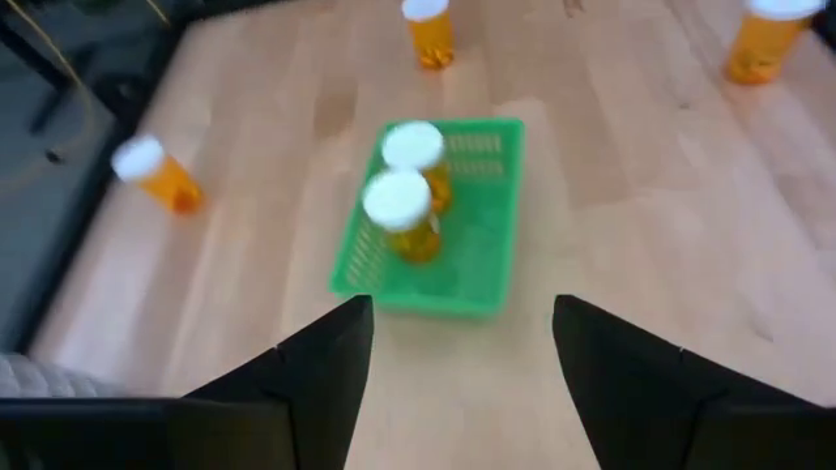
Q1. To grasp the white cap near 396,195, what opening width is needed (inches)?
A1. Just about 1.8 inches.

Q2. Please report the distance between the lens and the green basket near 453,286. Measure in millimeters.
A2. I'd estimate 314 millimeters.

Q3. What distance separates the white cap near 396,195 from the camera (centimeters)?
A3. I'd say 28.6 centimeters.

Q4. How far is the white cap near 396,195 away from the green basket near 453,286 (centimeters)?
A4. I'd say 8.2 centimeters.

